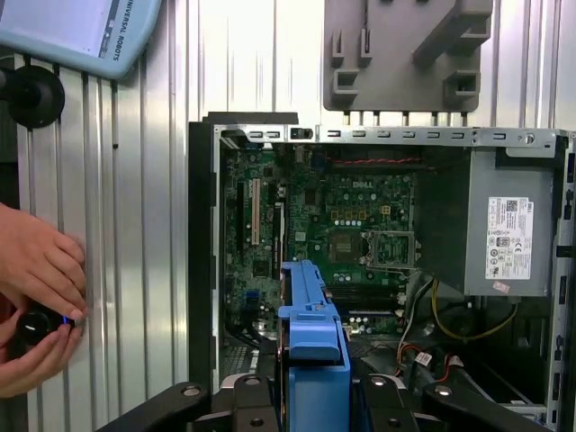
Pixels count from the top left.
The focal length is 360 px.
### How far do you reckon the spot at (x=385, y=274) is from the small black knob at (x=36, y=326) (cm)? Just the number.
46.3

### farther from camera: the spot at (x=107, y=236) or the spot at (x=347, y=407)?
spot at (x=107, y=236)

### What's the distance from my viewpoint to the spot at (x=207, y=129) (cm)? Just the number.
31.5

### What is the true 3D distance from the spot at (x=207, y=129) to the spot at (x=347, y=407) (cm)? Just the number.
25.7

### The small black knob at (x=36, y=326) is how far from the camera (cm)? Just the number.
45.7

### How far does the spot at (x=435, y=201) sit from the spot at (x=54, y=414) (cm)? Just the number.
60.5

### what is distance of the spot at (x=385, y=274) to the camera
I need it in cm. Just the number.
48.1

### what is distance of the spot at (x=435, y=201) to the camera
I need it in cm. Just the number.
41.0

